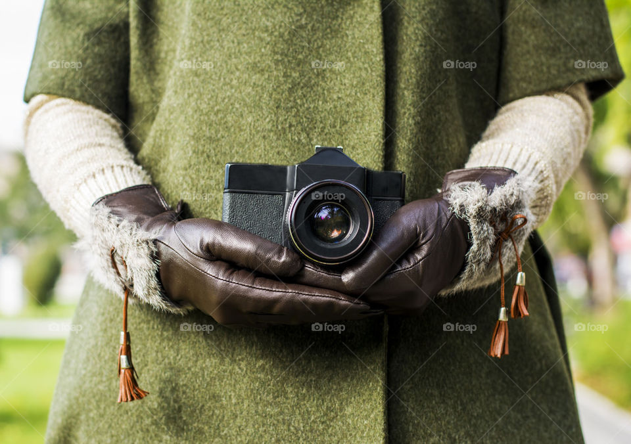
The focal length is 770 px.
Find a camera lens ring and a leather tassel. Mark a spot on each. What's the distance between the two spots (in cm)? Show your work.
Camera lens ring: at (348, 205), depth ≈ 57.2 cm
Leather tassel: at (125, 351), depth ≈ 60.1 cm
Gap across the image ≈ 20.6 cm
Depth gap = 60.1 - 57.2 = 2.9 cm
Straight-line distance = √(gap across the image² + depth gap²) = √(20.6² + 2.9²) = 20.8 cm
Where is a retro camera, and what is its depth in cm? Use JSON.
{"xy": [313, 203], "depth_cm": 57.1}
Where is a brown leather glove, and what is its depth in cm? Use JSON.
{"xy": [228, 268], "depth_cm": 56.9}
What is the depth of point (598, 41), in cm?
70.6
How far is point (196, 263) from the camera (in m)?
0.570
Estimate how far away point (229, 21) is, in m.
0.652
